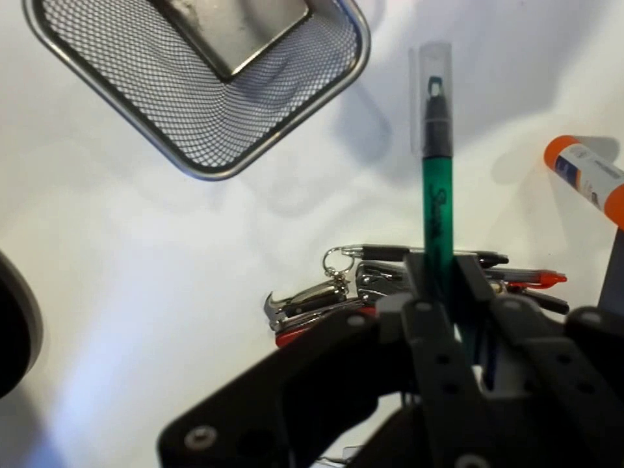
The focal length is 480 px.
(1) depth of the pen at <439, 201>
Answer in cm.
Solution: About 15.5 centimetres.
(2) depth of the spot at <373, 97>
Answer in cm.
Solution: About 31.2 centimetres.
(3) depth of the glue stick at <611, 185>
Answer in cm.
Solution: About 27.5 centimetres.
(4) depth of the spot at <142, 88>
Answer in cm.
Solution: About 20.8 centimetres.
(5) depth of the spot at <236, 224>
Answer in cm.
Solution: About 35.5 centimetres.
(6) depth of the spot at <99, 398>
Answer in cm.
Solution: About 43.7 centimetres.
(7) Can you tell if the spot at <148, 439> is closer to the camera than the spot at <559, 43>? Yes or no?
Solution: No.
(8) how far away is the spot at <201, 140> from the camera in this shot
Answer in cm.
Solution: About 21.9 centimetres.
